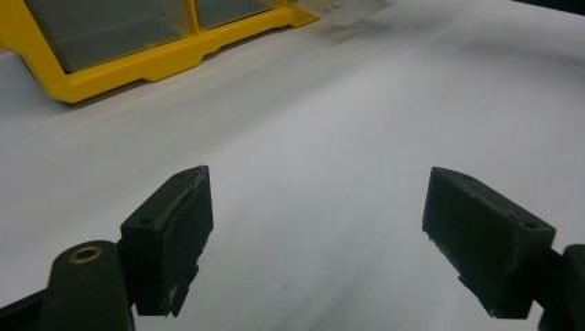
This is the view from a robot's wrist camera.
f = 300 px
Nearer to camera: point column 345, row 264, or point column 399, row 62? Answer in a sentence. It looks like point column 345, row 264 is nearer.
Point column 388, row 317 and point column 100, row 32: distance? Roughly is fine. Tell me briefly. Approximately 11 inches.
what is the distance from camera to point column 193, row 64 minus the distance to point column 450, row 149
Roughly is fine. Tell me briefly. By about 3 inches.
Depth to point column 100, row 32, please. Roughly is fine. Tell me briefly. Close to 10 inches.
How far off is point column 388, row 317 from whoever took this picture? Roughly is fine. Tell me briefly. Roughly 6 inches.
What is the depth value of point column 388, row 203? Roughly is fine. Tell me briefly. Roughly 8 inches from the viewpoint.
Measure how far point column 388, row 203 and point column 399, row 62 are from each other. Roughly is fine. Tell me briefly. Approximately 8 inches.
